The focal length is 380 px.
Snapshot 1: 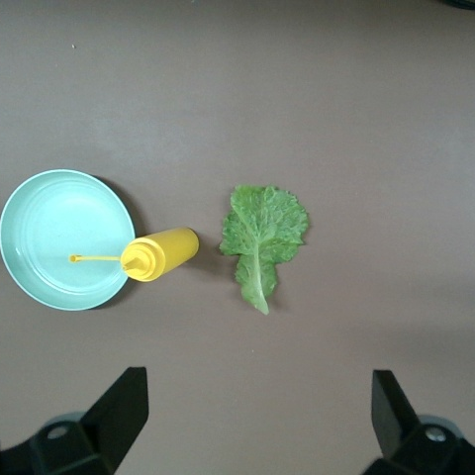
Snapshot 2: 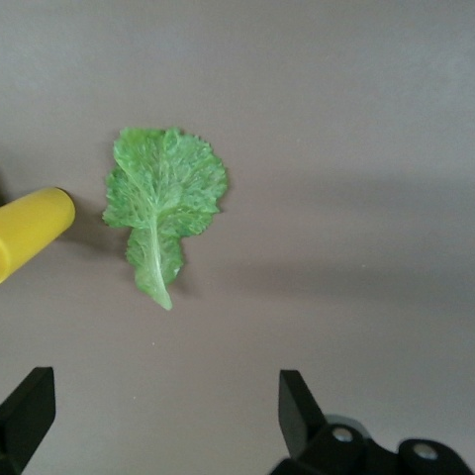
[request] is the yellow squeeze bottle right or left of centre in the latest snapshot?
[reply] Left
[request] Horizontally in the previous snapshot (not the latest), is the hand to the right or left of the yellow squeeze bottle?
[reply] Right
